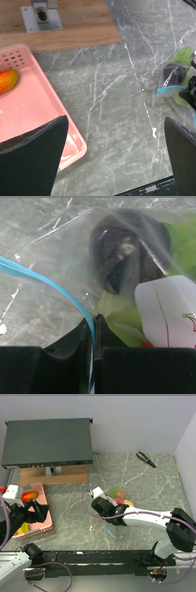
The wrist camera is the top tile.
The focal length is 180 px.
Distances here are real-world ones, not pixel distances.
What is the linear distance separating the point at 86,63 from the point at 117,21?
8.48 inches

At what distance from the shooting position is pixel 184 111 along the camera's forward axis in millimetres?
520

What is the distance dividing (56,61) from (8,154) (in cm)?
47.3

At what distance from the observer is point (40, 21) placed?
544mm

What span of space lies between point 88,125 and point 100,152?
77 millimetres

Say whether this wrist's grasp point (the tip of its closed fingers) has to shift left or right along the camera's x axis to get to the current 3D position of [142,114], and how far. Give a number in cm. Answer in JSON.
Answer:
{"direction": "right", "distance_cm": 11.4}

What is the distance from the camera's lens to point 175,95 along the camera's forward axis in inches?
19.50

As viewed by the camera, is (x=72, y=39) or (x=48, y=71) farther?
(x=72, y=39)

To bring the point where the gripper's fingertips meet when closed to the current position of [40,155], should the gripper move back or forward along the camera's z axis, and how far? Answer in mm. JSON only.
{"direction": "back", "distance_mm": 44}

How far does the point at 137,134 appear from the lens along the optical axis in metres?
0.473

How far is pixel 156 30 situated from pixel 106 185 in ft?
1.798

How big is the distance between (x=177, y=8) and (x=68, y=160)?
729 mm

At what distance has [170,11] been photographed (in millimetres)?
691

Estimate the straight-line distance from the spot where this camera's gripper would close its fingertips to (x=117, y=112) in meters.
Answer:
0.345

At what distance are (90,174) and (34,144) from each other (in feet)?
1.184

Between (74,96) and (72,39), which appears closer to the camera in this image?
(74,96)

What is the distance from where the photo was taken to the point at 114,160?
0.440 metres

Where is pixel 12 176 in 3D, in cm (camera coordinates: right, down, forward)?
(-3.6, 3.4, 8.0)

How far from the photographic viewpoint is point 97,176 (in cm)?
42.2

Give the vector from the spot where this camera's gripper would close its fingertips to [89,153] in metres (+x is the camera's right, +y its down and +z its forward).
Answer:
(-0.036, 0.118, 0.292)

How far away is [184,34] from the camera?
65.3 centimetres

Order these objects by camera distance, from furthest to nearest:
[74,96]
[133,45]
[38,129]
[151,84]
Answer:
[133,45] > [151,84] > [74,96] > [38,129]

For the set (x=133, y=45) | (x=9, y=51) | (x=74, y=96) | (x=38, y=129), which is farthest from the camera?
(x=133, y=45)

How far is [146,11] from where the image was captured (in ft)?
2.194

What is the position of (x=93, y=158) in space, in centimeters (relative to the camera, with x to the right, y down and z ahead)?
(-0.9, 14.9, 43.6)

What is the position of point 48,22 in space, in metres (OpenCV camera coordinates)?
(-0.145, -0.228, 0.556)

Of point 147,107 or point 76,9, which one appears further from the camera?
point 76,9
